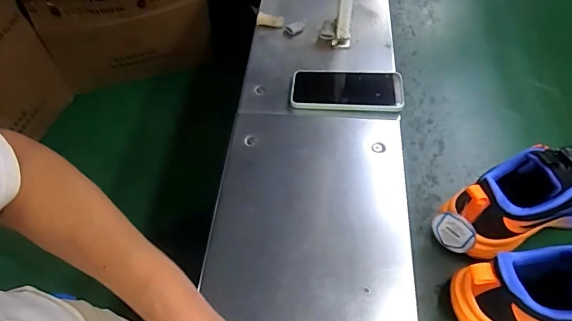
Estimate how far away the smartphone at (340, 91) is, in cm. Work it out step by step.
Edge pixels: (290, 89), (403, 92)
Real size across the line of sight ≈ 17.1 cm
Size in the image = √((403 - 290)² + (92 - 89)²) = 113 px
Focal length ≈ 410 px
Distance from the camera = focal length · real size / size in the image = 410 · 17.1 / 113 = 62.0 cm
